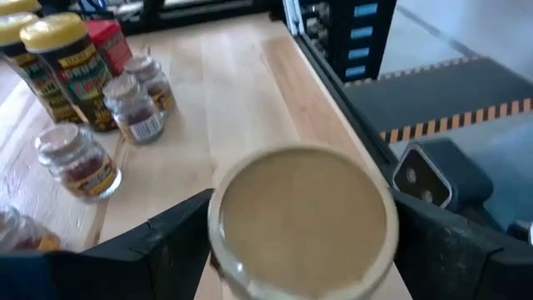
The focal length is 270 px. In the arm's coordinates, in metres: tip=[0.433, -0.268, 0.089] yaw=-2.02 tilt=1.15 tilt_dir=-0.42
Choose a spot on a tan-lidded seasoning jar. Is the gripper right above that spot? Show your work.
Tan-lidded seasoning jar: pixel (301, 218)
Where the gripper would land: (293, 199)
Error right in the picture ≈ 0.002 m
Error up in the picture ≈ -0.017 m
Picture right, in the arm's axes = (cos(yaw), sin(yaw)) = (cos(-2.02), sin(-2.02)) = (-0.434, -0.901)
Picture up, in the arm's axes = (-sin(yaw), cos(yaw)) = (0.901, -0.434)
Move = error right × picture right + error up × picture up = 0.002 × (-0.434, -0.901) + (-0.017) × (0.901, -0.434) = (-0.016, 0.006) m
Goal = tip + move = (0.433, -0.268) + (-0.016, 0.006) = (0.417, -0.262) m
Length of the move = √((-0.016)² + 0.006²) = 0.017 m
Lined up (within 0.02 m)? 0.017 < 0.02, so yes
